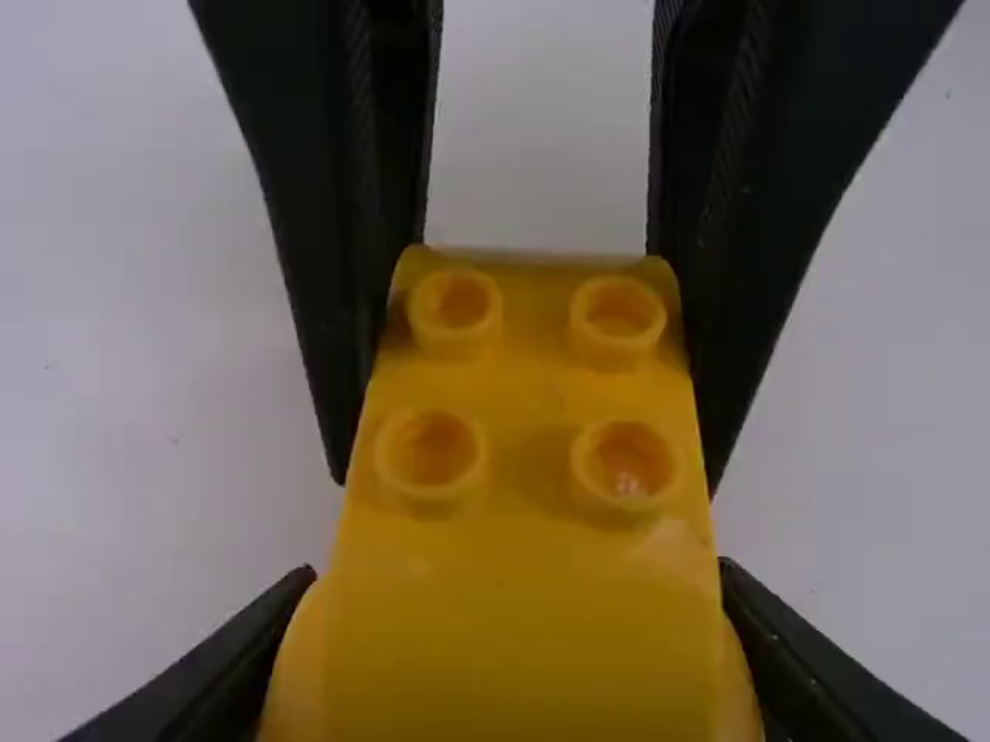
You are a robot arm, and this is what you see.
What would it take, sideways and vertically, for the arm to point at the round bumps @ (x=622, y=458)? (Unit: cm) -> 1.0 to the right and 4.1 up
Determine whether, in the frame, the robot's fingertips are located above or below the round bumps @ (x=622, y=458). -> below
